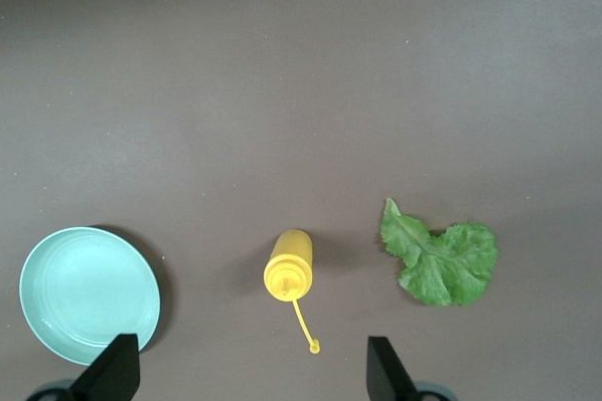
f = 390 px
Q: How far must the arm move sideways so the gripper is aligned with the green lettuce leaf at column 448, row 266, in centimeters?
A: Right by 22.6 cm.
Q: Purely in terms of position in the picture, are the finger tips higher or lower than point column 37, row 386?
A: Higher.
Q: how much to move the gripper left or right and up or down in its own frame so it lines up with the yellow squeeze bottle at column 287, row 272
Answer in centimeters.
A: Right by 1.7 cm and down by 2.8 cm.
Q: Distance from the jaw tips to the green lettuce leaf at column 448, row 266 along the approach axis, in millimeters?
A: About 325 mm.
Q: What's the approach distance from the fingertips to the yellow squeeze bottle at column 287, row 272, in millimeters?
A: About 200 mm.
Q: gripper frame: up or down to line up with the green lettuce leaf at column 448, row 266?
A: Down.
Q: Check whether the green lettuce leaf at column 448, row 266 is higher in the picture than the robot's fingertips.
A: Yes.
